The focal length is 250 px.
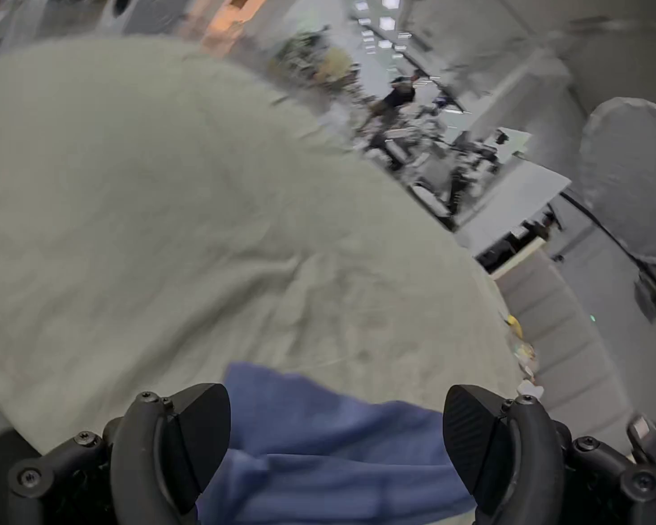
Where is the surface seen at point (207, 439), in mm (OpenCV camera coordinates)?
(-46, 65, 73)

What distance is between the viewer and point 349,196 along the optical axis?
1.978ft

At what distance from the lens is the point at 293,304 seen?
0.282 m

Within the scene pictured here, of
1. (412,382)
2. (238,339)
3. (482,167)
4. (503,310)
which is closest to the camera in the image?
(238,339)

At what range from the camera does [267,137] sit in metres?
0.524

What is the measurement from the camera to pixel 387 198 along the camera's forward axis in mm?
826

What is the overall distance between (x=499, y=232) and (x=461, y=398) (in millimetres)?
3158

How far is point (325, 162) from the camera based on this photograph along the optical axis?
0.656 meters

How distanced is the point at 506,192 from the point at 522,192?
0.347 m

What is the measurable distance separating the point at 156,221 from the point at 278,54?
6551 mm

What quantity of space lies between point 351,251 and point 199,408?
1.271 feet

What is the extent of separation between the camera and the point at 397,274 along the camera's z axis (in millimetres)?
512

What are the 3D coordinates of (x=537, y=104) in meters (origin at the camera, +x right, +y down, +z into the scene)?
(4.803, -3.757, 3.802)

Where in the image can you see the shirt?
(328,474)

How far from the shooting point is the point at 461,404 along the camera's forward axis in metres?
0.086

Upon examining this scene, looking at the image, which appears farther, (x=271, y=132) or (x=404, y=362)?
(x=271, y=132)

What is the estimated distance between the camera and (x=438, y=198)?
276.5cm

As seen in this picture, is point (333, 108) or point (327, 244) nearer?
point (327, 244)
